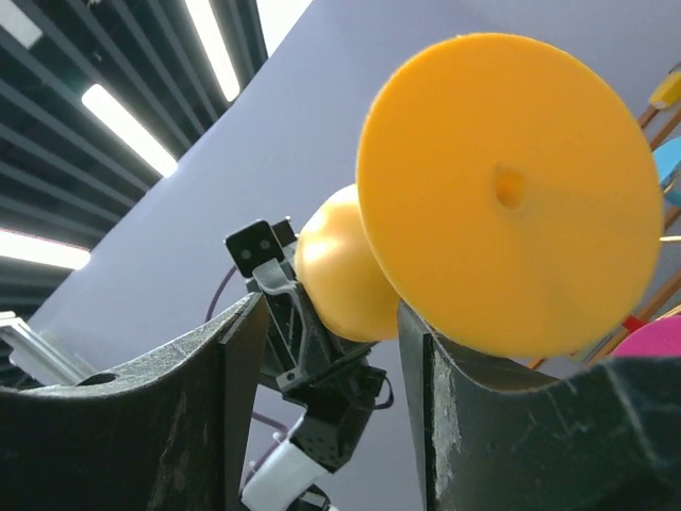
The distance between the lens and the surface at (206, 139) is 822 millimetres.
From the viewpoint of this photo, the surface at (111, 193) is 2864 millimetres away.
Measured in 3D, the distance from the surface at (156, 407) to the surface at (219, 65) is 3109 millimetres.
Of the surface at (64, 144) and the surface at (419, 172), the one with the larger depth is the surface at (64, 144).
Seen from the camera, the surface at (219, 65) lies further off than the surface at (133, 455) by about 2719 millimetres.
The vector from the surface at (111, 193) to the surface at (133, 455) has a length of 3258 millimetres.
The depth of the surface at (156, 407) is 70 millimetres.
